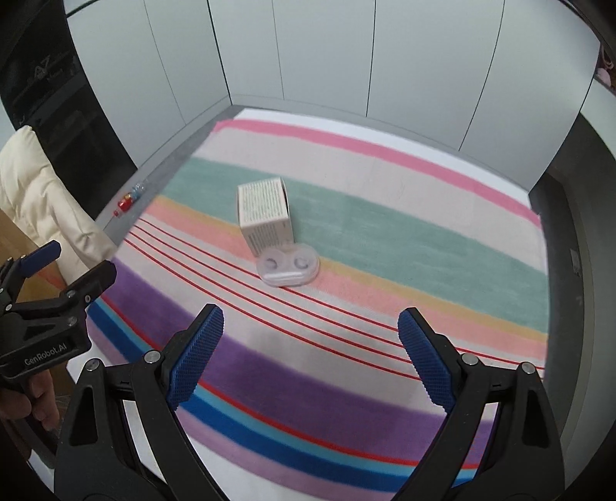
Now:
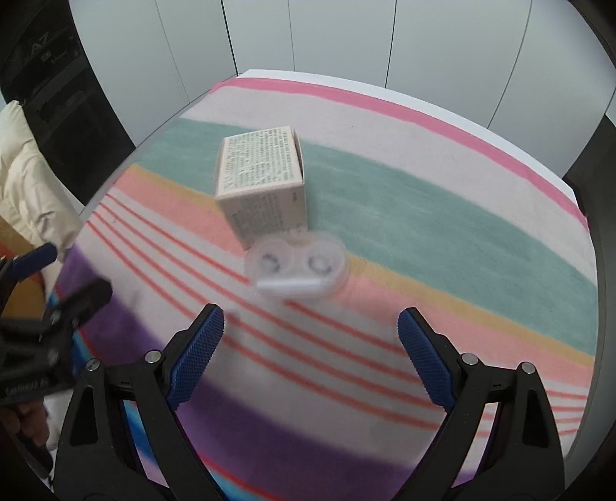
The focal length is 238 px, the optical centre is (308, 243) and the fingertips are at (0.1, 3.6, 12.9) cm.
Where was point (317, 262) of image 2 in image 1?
[299, 262]
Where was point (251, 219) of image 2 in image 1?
[259, 238]
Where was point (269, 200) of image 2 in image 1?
[270, 227]
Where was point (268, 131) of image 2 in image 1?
[266, 183]
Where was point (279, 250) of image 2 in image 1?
[276, 255]
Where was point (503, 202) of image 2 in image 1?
[443, 214]
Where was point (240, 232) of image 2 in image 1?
[252, 246]
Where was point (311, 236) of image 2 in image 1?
[296, 246]
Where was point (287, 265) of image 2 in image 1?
[281, 264]
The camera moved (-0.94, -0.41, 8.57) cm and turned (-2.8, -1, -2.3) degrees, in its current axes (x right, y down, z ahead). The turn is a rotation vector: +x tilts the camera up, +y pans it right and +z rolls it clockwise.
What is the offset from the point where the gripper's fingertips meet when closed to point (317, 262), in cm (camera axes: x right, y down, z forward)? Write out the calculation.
In image 1: (299, 262)
Lens distortion: too large to triangulate
Depth by eye ≈ 13.2 cm
Right of the camera = (x - centre x) · depth / focal length = (317 - 308) · 13.2 / 238 = 0.5 cm
Down from the camera = (y - centre y) · depth / focal length = (262 - 243) · 13.2 / 238 = 1.1 cm
From the fingertips = (right, down, depth) - fingertips = (0.5, 1.1, 13.2) - (0.1, 3.6, 12.9) = (0.4, -2.5, 0.3) cm
Would closing now pinch that exact spot? no
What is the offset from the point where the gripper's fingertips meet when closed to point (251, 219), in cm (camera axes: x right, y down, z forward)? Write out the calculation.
In image 1: (259, 238)
Lens distortion: small
Without the rotation = (259, 238) rotated by (2.8, 1, 2.3) degrees = (264, 225)
Shift in x = 264 - 251 = 13 px
Pixels from centre = 264 - 308 = -44 px
Depth = (focal length · move right - pixels from centre · move ahead) / shift = (238 · (-0.94) - (-44) · 8.57) / 13 = (-223.72 - (-377.08)) / 13 = 153.36 / 13 = 11.8 cm
Right of the camera = (x - centre x) · depth / focal length = (251 - 308) · 11.8 / 238 = -2.8 cm
Down from the camera = (y - centre y) · depth / focal length = (219 - 243) · 11.8 / 238 = -1.2 cm
From the fingertips = (right, down, depth) - fingertips = (-2.8, -1.2, 11.8) - (0.1, 3.6, 12.9) = (-2.9, -4.8, -1.1) cm
Would closing now pinch that exact spot? no
